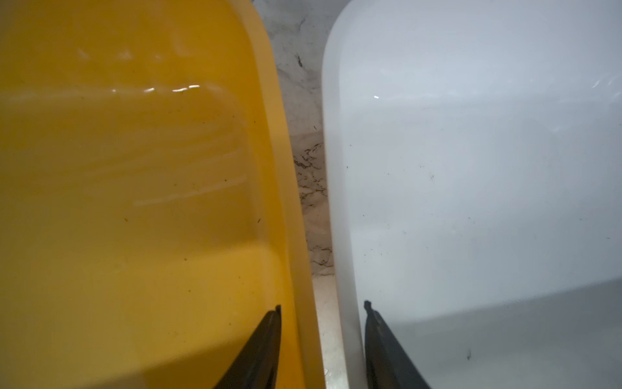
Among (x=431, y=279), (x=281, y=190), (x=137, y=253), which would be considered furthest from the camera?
(x=431, y=279)

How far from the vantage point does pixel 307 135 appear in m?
0.151

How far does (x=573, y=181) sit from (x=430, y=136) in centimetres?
13.3

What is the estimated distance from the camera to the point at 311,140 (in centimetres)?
15.1

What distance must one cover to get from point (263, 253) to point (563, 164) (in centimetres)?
24.4

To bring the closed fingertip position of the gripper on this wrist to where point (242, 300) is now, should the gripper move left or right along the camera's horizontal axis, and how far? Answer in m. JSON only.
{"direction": "left", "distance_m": 0.050}

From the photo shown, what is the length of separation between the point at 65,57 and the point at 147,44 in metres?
0.041

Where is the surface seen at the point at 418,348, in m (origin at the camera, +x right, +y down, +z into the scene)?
(0.073, 0.102, 0.156)

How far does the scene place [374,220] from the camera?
150 mm

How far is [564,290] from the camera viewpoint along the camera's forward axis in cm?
17.3

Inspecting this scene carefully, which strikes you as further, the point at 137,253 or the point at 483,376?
the point at 483,376

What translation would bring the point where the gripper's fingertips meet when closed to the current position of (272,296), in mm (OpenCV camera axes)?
(-30, 11, 50)

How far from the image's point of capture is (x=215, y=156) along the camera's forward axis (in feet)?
0.472

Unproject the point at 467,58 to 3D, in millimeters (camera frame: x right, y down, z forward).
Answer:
(91, -80, 132)

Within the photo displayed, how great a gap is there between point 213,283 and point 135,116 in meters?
0.110

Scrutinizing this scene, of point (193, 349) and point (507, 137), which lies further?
point (507, 137)

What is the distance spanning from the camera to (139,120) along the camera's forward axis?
0.445 feet

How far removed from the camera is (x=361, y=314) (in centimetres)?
15.0

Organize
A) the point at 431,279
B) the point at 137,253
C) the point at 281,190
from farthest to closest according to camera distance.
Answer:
the point at 431,279 → the point at 137,253 → the point at 281,190

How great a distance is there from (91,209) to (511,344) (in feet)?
0.996

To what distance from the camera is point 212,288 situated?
141mm

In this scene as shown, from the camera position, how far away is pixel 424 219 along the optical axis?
6.08 inches

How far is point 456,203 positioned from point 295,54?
15.3 cm

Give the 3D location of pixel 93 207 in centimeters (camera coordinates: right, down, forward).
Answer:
(-13.5, 0.5, 13.0)

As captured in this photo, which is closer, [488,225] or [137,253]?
[137,253]

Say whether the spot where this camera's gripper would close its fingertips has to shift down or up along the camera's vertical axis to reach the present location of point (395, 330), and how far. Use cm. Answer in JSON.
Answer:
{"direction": "down", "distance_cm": 3.7}

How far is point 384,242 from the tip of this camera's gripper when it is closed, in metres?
0.075
